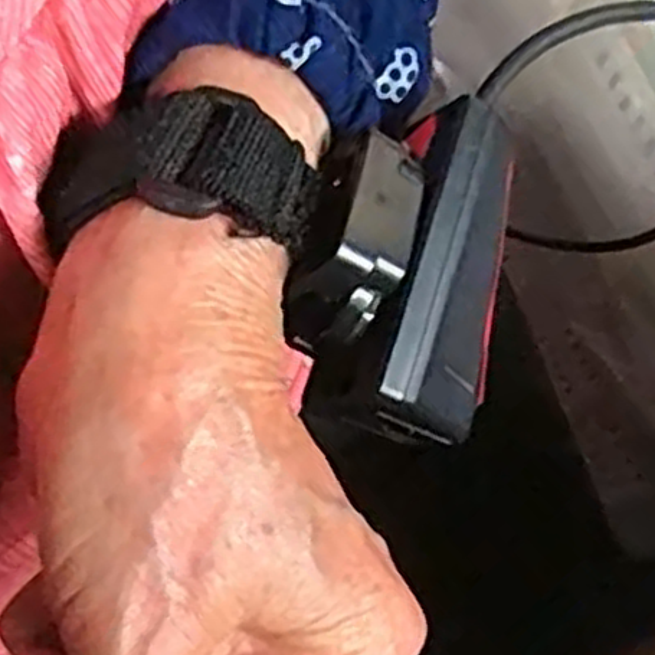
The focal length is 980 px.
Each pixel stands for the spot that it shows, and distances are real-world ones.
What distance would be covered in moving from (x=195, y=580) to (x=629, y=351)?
0.395 m

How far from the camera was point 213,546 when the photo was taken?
0.159 metres

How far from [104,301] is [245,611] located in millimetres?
57

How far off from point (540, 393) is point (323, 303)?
24.0 centimetres

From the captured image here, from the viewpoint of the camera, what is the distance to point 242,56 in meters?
0.188

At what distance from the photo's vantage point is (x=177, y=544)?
0.157 metres

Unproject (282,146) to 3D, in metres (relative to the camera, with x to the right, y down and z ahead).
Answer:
(-0.008, -0.033, 0.182)

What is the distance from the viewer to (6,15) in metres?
0.163

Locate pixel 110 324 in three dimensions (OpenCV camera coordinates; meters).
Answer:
(-0.036, 0.000, 0.162)

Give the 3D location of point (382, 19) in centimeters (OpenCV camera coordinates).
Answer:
(1.1, -6.3, 20.3)

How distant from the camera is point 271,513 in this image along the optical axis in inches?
6.45

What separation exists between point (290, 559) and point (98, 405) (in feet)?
0.136

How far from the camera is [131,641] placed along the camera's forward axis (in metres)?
0.156

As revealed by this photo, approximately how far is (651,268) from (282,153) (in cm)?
34.8

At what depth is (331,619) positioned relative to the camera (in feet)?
0.561

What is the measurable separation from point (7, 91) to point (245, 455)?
7.6 cm

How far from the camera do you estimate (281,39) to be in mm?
186

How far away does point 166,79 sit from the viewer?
7.73 inches
